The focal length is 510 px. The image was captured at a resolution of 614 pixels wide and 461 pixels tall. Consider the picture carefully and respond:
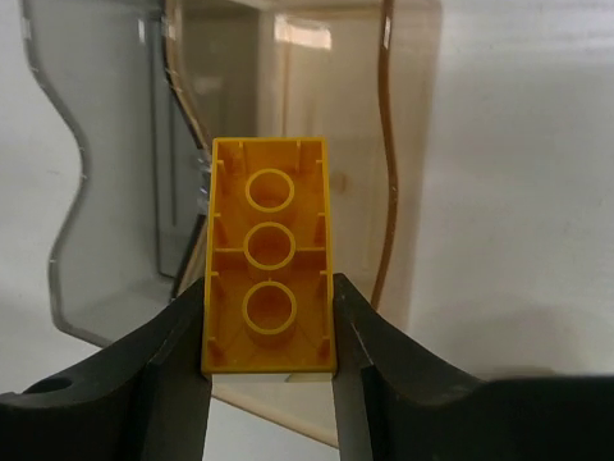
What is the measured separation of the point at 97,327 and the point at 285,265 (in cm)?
15.4

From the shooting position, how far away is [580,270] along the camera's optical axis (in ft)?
0.61

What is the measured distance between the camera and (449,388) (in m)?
0.07

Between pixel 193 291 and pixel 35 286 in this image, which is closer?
pixel 193 291

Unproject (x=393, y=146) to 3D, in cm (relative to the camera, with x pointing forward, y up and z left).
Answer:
(20.4, 3.4, -3.5)

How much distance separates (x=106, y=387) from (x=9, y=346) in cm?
39.6

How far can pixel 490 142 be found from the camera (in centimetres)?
19.1

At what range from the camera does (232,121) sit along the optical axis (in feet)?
0.72

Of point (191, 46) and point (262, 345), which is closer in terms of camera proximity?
point (262, 345)

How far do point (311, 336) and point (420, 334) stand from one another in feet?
0.37

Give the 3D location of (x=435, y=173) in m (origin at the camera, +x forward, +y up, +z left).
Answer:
(0.204, 0.023, -0.051)

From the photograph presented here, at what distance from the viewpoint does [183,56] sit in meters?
0.18

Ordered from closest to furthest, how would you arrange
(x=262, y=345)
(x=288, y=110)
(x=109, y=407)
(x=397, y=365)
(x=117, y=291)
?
(x=109, y=407), (x=397, y=365), (x=262, y=345), (x=288, y=110), (x=117, y=291)

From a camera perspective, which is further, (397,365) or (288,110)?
(288,110)

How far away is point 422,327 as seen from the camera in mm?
223

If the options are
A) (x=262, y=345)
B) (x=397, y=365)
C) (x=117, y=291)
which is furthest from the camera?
(x=117, y=291)

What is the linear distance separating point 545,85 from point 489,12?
0.03m

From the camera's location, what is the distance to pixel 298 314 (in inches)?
4.97

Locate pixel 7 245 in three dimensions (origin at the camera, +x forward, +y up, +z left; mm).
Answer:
(367, -11, 223)

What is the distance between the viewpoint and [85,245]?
249 mm

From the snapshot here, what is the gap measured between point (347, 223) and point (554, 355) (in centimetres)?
9.8

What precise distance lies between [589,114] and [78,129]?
0.21 meters

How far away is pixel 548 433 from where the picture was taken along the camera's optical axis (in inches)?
1.29
